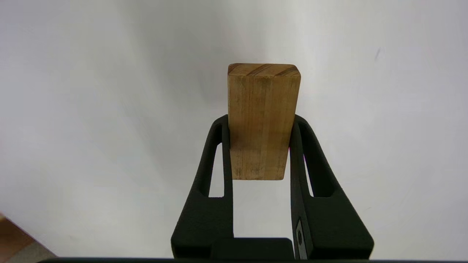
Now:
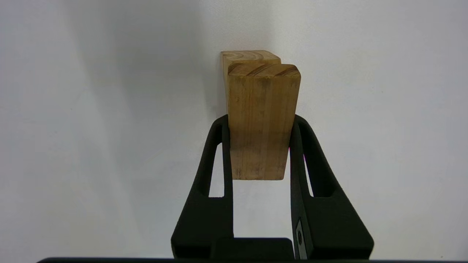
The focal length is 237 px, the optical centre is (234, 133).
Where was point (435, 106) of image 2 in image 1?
out of view
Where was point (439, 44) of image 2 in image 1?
out of view
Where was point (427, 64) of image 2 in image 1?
out of view
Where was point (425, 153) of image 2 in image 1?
out of view
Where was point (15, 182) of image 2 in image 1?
out of view
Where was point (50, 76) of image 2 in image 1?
out of view
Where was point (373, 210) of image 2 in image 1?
out of view
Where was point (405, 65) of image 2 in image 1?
out of view
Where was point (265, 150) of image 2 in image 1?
moved
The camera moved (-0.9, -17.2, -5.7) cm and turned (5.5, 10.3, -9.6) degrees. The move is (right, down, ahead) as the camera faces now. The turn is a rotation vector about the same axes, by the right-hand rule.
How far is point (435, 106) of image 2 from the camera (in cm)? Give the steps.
Match in image 1: out of view, so can't triangulate
Estimated depth ≈ 22.6 cm
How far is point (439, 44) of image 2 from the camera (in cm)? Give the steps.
Match in image 1: out of view, so can't triangulate
Estimated depth ≈ 20.0 cm
